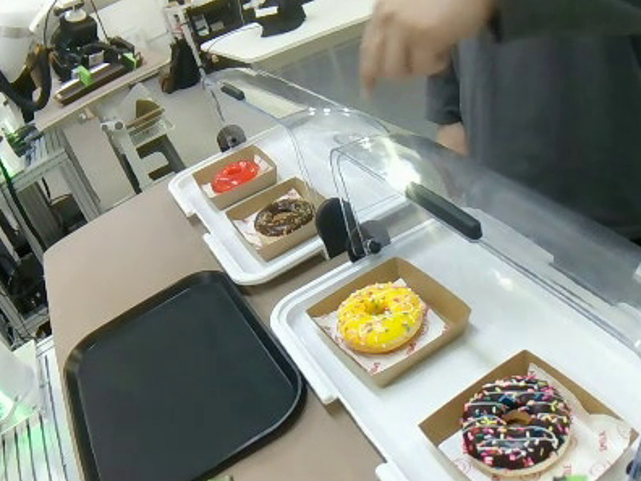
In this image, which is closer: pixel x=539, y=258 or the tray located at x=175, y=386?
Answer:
Pixel x=539, y=258
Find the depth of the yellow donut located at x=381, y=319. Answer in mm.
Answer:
580 millimeters
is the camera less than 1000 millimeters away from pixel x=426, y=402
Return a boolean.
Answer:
True
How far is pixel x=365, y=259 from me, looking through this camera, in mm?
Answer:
703 millimeters
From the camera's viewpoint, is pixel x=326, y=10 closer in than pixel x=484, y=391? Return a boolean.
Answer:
False
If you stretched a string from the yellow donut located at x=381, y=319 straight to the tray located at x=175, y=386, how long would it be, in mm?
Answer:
258 millimeters
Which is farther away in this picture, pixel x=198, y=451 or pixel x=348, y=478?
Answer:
Pixel x=198, y=451
